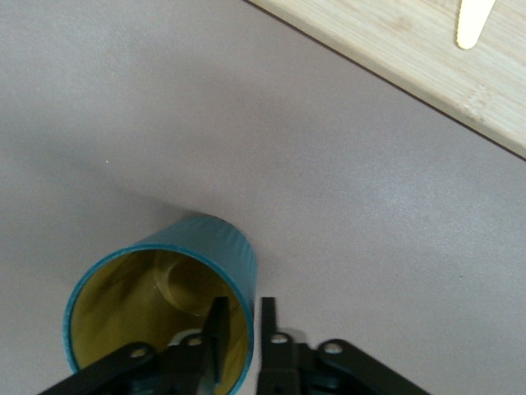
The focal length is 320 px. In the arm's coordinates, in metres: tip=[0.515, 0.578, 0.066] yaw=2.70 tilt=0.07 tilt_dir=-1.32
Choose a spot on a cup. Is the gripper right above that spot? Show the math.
Cup: pixel (176, 296)
Where the gripper would land: (244, 314)
Offset right in the picture ~ -0.053 m
Offset up in the picture ~ -0.010 m (as if seen from straight overhead; perspective puts the point's pixel above the landing spot)
Picture right, in the arm's axes = (cos(yaw), sin(yaw)) = (cos(2.70), sin(2.70)) = (-0.904, 0.427)
Picture up, in the arm's axes = (-sin(yaw), cos(yaw)) = (-0.427, -0.904)
Move = offset right * picture right + offset up * picture up = -0.053 * (-0.904, 0.427) + (-0.010) * (-0.427, -0.904) = (0.052, -0.014) m
New position = tip + move = (0.515, 0.578) + (0.052, -0.014) = (0.567, 0.564) m
Distance to move = sqrt(0.052**2 + (-0.014)**2) = 0.054 m
Lined up (within 0.02 m)? 0.054 >= 0.02, so no
